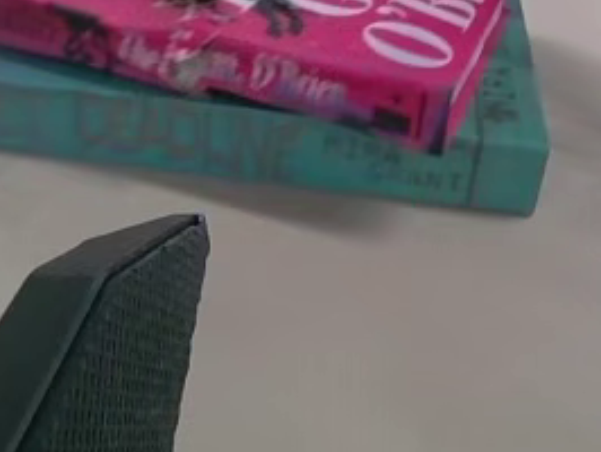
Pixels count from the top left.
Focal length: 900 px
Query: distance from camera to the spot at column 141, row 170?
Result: about 0.345 m
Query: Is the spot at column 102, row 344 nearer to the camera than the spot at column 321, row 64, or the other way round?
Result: the spot at column 102, row 344
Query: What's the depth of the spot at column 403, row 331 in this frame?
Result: about 0.283 m
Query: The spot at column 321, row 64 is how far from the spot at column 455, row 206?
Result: about 0.080 m
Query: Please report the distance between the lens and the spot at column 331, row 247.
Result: about 0.315 m
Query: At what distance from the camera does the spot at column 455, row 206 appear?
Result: about 0.340 m
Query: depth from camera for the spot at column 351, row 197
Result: about 0.339 m
